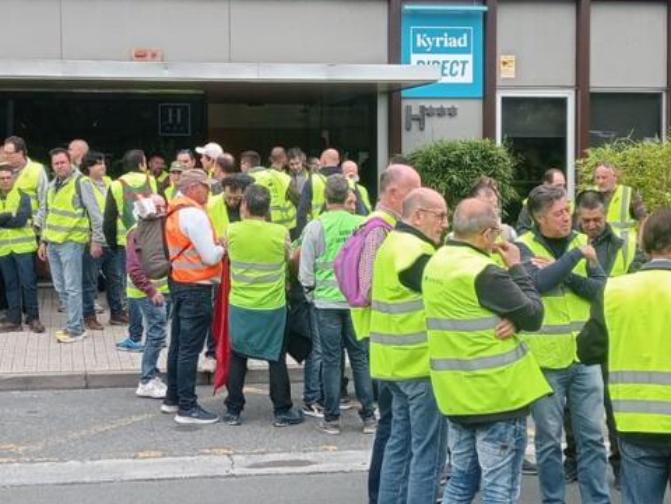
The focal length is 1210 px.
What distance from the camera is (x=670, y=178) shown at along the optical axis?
46.8 ft

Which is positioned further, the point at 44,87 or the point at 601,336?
the point at 44,87

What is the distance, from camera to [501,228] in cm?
613

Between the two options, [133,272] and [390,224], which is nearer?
[390,224]

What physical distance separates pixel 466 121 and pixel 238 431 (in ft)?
28.3

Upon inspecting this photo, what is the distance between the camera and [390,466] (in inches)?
256

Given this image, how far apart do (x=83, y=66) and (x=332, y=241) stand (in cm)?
625

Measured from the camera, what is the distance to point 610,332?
5.23 meters

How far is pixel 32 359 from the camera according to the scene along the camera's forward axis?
11.4 meters

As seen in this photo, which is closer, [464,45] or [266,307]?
[266,307]

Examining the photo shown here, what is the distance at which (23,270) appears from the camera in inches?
501

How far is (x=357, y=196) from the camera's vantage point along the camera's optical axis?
1036cm

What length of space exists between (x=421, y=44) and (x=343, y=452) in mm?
9051

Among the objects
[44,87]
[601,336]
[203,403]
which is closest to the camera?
[601,336]

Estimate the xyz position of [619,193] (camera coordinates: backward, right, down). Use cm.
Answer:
(-939, 219, -45)

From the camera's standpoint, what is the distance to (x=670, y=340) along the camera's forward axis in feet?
16.6

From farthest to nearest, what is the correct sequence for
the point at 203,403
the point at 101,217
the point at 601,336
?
the point at 101,217 > the point at 203,403 > the point at 601,336

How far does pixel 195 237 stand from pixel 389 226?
7.63 ft

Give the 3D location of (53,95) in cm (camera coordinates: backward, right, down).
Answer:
(-1619, -382, -211)

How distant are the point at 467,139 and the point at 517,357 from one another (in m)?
11.3

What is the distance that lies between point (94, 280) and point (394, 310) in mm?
7769

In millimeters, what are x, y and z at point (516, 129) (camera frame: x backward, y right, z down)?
(-17134, 2562, -1738)

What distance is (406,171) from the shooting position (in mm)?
7077
